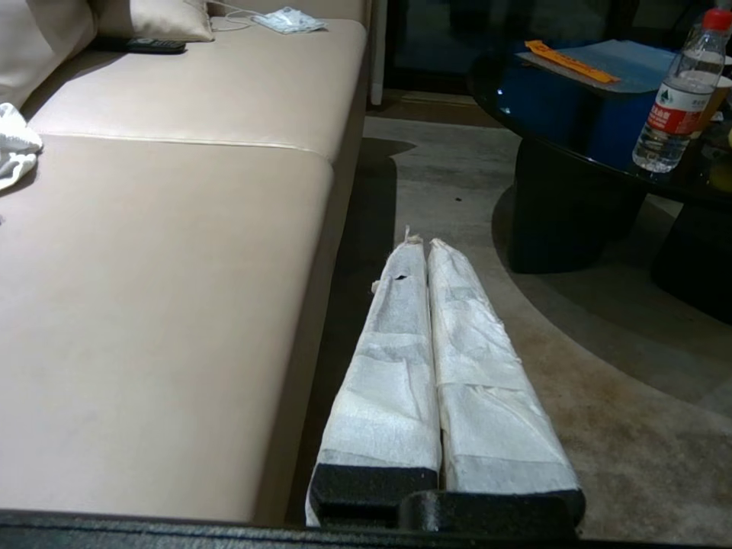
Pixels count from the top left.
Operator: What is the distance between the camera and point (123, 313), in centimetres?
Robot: 43.9 cm
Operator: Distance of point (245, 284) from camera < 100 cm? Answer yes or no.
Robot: yes
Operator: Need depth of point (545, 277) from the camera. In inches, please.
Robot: 47.9 in
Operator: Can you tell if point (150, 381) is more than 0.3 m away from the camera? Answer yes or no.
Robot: yes
